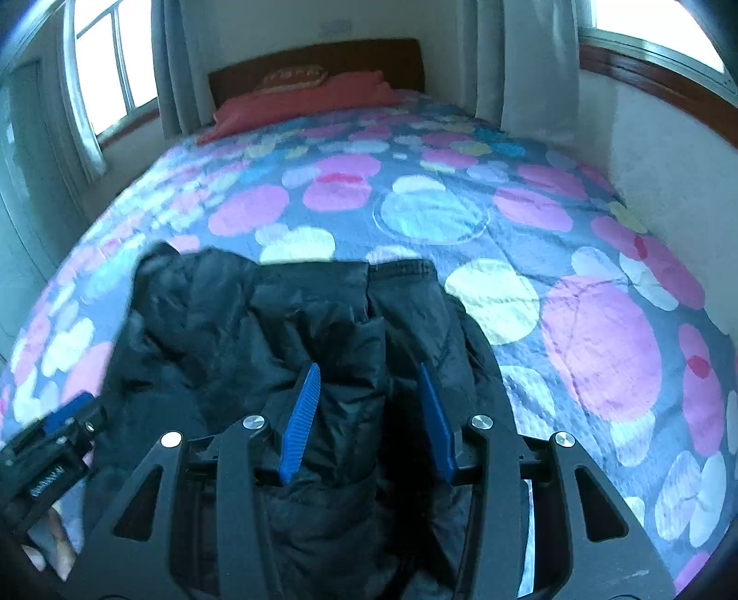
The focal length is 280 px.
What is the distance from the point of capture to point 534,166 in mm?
477

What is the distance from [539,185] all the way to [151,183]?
1.166 metres

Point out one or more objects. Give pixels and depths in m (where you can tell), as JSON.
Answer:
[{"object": "jacket", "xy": [276, 323], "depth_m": 0.129}, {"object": "white wall", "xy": [668, 153]}]

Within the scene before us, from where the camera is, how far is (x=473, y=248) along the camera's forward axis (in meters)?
0.311

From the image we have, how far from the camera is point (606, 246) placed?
29.6 centimetres

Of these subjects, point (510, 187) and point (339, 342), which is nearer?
point (339, 342)

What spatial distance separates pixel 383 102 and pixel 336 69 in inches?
20.61

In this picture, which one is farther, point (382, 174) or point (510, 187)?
point (382, 174)

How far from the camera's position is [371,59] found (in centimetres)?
116.9

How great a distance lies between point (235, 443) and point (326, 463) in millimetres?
55

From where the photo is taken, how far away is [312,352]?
0.124 meters

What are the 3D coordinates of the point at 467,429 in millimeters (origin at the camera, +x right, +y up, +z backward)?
(27, -36, -69)

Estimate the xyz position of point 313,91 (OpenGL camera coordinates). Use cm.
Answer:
(-25.7, 94.0, -101.4)

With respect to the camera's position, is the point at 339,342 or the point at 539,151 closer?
the point at 339,342

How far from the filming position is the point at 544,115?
424 mm

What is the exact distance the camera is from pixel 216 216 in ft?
1.444

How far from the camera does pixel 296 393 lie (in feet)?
0.289

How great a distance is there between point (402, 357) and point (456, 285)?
161 mm
